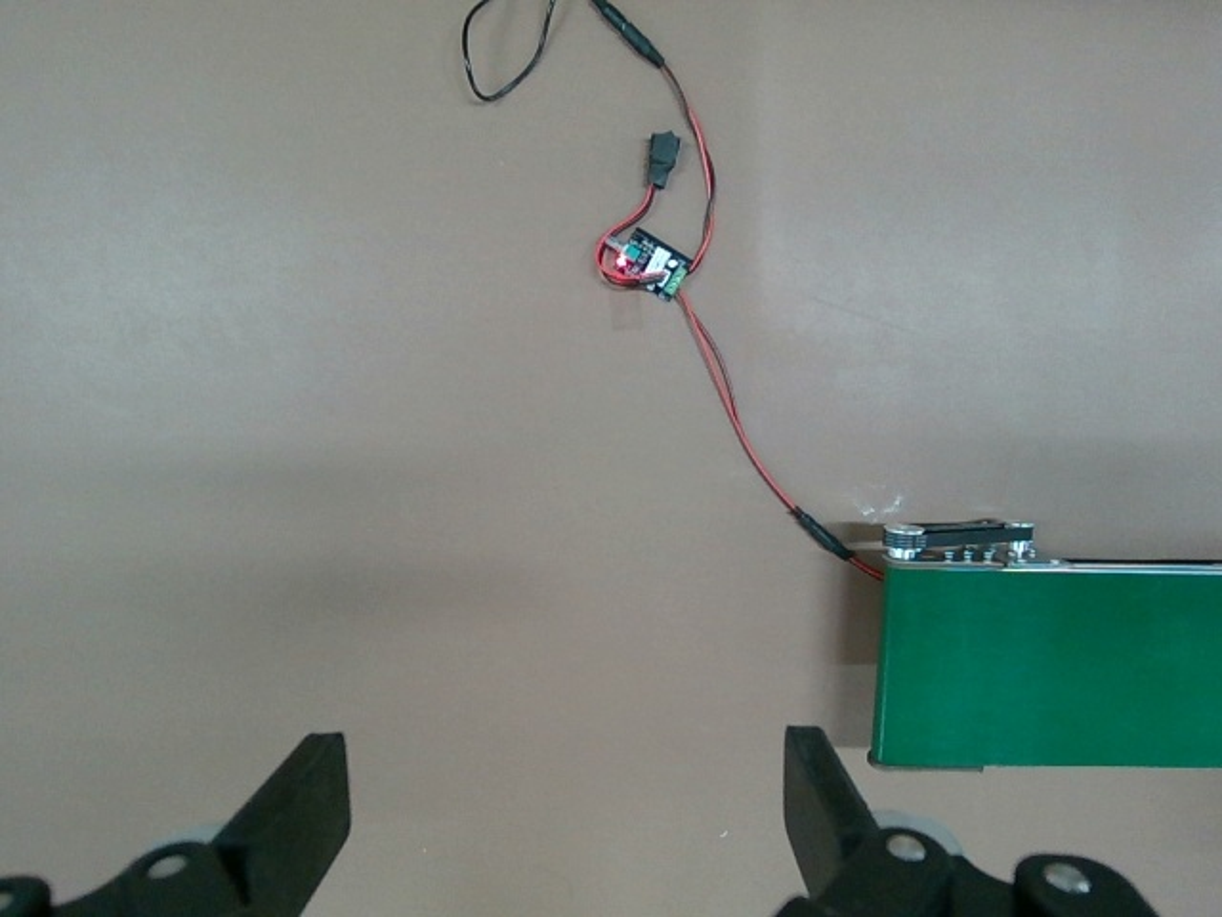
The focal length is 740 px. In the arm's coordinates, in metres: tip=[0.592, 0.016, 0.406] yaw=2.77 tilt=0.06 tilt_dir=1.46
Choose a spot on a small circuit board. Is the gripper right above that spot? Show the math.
Small circuit board: at (650, 262)
Spot straight below the gripper: (596, 470)
Offset right in the picture: about 0.043 m
Offset up in the picture: about 0.155 m
Picture right, in the arm's axes = (cos(yaw), sin(yaw)) = (cos(2.77), sin(2.77)) = (-0.932, 0.363)
Picture up, in the arm's axes = (-sin(yaw), cos(yaw)) = (-0.363, -0.932)
Move = offset right * picture right + offset up * picture up = 0.043 * (-0.932, 0.363) + 0.155 * (-0.363, -0.932) = (-0.096, -0.129) m
Target = tip + move = (0.592, 0.016) + (-0.096, -0.129) = (0.496, -0.113) m
Distance to move = sqrt((-0.096)^2 + (-0.129)^2) = 0.161 m
Lined up (within 0.02 m)? 0.161 >= 0.02, so no
